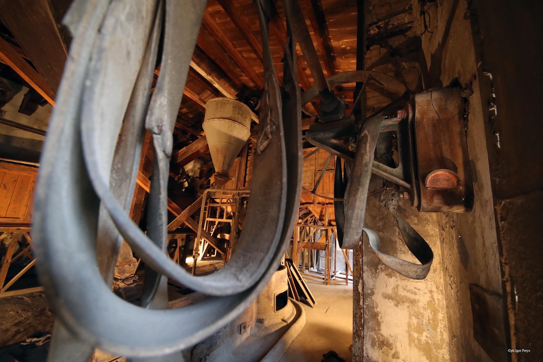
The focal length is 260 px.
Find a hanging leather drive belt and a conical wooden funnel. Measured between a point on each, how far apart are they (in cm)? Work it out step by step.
Hanging leather drive belt: pixel (360, 179), depth ≈ 136.1 cm
Conical wooden funnel: pixel (226, 131), depth ≈ 337.4 cm
Gap in the image plane ≈ 124.4 cm
Depth gap = 337.4 - 136.1 = 201.3 cm
Total distance = sqrt(gap in the image plane^2 + depth gap^2) = sqrt(124.4^2 + 201.3^2) = 236.6 cm
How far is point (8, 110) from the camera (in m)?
4.343
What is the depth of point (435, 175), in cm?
129.6
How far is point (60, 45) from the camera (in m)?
1.226
